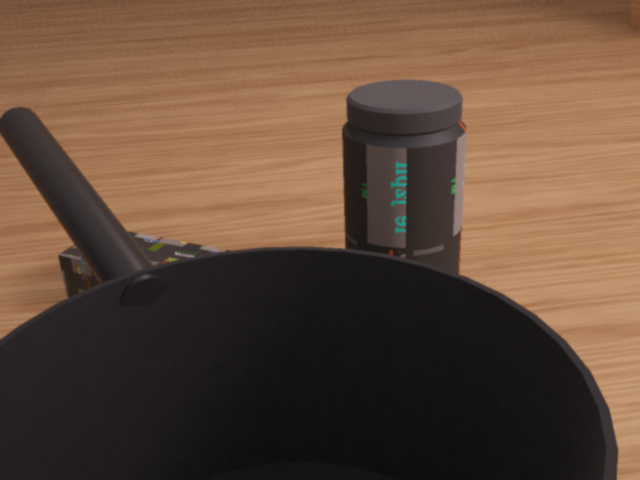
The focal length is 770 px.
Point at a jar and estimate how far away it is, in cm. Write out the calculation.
Location: (405, 171)
Endpoints: (343, 172), (463, 178)
Apparent size = √((463 - 343)² + (178 - 172)²) = 120 px
True size ≈ 6.8 cm
Depth = focal length · true size / apparent size = 770 · 6.8 / 120 = 43.6 cm
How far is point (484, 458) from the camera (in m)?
0.307
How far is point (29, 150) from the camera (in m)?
0.383
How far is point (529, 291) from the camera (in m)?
0.505
